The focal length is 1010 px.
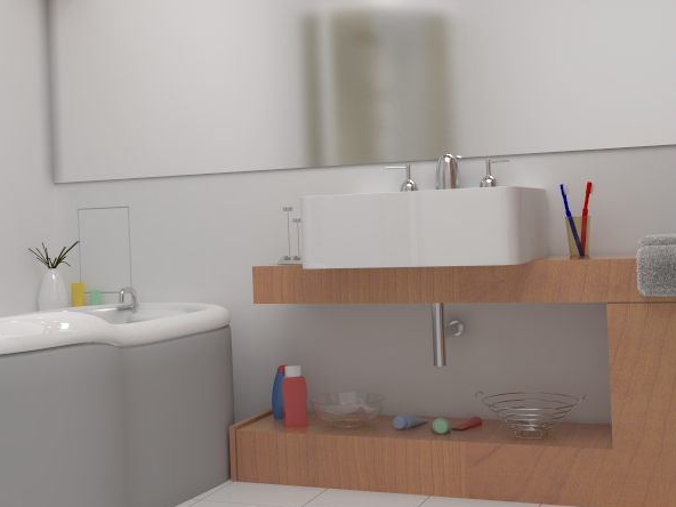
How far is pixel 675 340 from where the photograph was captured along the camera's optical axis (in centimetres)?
286

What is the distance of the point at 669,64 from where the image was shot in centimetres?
316

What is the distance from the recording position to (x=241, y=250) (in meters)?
3.72

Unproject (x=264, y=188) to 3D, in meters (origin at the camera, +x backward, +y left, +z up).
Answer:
(-3.68, 0.27, 0.24)

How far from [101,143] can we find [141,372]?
1.30 meters

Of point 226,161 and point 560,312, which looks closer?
point 560,312

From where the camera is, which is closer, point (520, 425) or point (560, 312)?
point (520, 425)

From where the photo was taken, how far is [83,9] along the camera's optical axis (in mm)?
3909

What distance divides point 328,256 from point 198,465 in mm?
800

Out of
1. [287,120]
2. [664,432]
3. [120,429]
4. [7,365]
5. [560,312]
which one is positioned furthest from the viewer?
[287,120]

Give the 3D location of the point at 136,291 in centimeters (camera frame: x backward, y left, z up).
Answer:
(-389, 78, -15)

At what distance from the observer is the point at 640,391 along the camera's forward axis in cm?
290

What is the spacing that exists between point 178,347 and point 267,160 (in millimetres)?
865

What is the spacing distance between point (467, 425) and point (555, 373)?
0.34 m

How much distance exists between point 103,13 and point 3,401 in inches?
82.8

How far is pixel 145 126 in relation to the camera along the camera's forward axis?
12.6 feet

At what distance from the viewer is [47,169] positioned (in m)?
3.96

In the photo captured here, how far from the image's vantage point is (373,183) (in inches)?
139

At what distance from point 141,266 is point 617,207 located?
1.77 meters

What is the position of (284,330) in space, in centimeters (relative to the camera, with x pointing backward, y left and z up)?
(-367, 19, -28)

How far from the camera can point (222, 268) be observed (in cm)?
375

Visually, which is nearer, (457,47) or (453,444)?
(453,444)

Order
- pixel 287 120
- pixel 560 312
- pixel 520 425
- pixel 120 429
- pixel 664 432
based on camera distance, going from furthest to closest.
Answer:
pixel 287 120 → pixel 560 312 → pixel 520 425 → pixel 664 432 → pixel 120 429
